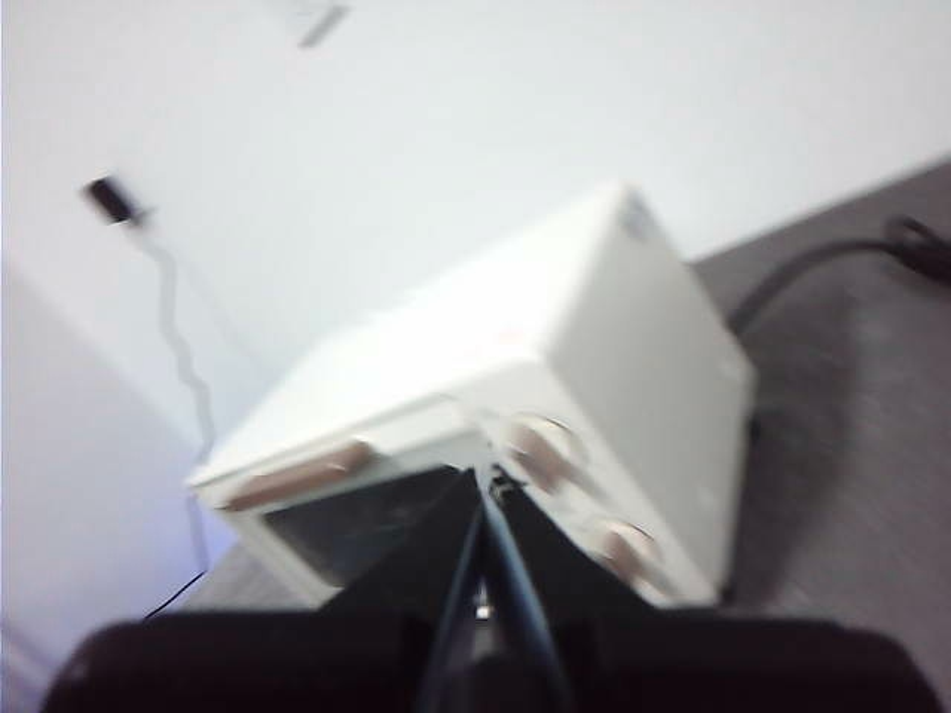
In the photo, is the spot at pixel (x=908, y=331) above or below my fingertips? Above
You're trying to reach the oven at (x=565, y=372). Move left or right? Right
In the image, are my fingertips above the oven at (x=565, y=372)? No
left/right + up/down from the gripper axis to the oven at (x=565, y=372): Right by 4 centimetres, down by 5 centimetres
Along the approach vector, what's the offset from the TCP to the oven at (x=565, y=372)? 18 centimetres
